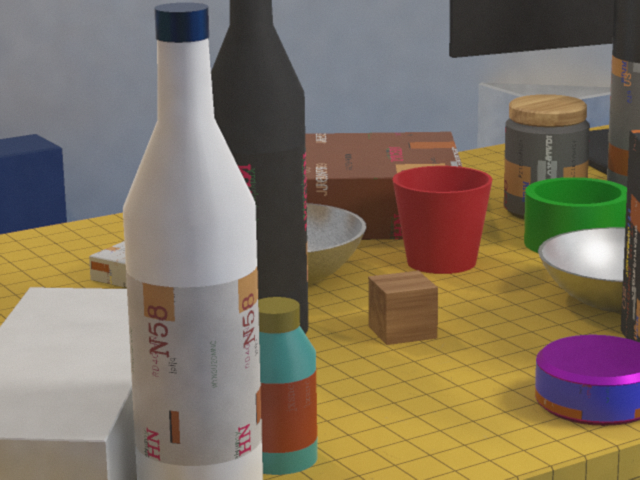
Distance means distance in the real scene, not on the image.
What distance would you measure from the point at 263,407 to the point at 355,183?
0.477 metres

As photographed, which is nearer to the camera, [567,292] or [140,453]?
[140,453]

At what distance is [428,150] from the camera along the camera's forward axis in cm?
156.0

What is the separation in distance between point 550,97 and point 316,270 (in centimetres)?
34.3

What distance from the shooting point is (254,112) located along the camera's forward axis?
119.4 cm

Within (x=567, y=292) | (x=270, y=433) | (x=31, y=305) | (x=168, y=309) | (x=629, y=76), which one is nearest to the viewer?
(x=168, y=309)

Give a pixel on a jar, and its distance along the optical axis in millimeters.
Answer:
(543, 144), 1507 millimeters

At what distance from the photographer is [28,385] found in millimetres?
1025

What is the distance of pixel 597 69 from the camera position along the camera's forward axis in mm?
3492

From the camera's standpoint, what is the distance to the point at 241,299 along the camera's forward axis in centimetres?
94.8

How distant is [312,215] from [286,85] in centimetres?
25.9

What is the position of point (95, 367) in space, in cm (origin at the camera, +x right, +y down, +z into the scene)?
(-14.2, 8.1, 105.2)

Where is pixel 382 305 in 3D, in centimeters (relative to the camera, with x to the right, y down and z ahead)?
(4.7, 4.9, 124.8)

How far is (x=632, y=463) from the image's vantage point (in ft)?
3.558

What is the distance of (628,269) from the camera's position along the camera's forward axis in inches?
48.73

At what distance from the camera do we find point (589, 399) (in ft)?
3.601

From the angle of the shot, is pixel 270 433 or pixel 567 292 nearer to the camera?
pixel 270 433

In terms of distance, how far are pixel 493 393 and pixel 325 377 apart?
0.399 ft
